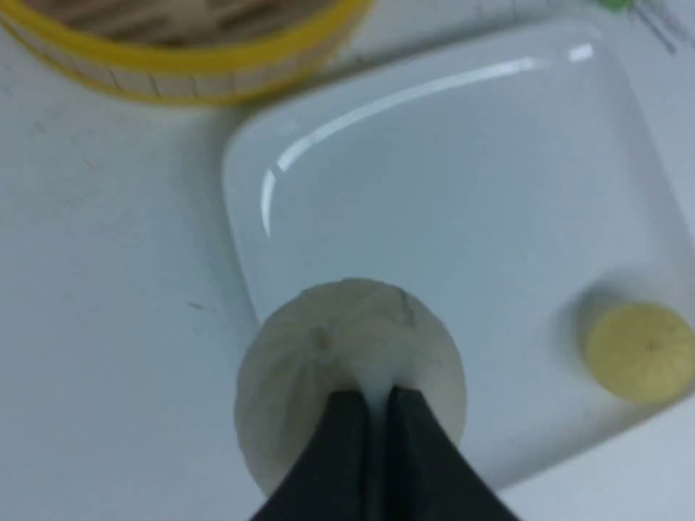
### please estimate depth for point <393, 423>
10.2 cm

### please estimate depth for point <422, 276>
35.7 cm

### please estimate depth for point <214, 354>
33.4 cm

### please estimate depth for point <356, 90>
36.3 cm

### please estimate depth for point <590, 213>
37.8 cm

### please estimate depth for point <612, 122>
38.7 cm

